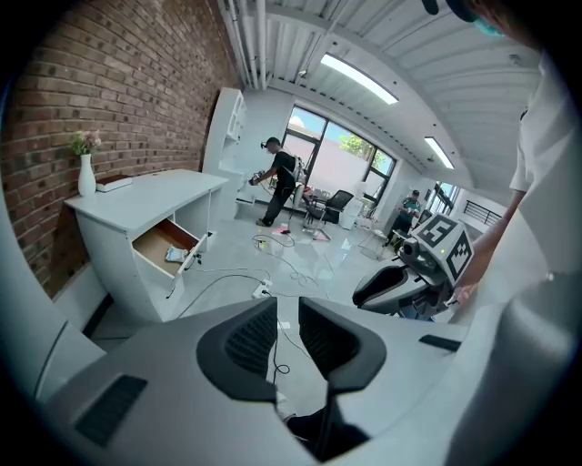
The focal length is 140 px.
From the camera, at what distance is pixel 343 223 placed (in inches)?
147.22

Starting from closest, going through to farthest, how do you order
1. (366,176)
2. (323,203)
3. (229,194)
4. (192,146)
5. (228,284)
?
(228,284)
(192,146)
(229,194)
(323,203)
(366,176)

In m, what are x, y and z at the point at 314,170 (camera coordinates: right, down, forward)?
(0.606, -1.673, 3.538)

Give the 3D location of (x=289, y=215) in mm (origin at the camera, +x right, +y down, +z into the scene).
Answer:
(-55, -407, 3312)

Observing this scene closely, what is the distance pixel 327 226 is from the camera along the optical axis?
3.487m

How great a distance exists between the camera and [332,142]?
10.726ft

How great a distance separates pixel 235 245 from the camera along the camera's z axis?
1.681 m

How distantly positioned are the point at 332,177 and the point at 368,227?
2014 mm

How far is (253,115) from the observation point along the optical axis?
8.240 feet

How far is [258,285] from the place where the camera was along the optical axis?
4.105 ft

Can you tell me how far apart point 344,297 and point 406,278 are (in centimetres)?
147.9

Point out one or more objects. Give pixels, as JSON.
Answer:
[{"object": "person", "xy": [280, 183]}]

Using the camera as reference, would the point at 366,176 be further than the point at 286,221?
Yes

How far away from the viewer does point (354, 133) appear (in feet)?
10.457

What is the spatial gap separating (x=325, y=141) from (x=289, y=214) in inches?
86.57

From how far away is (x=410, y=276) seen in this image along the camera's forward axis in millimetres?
168

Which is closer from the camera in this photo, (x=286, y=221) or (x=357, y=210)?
(x=286, y=221)

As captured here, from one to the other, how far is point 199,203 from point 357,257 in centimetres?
260.0
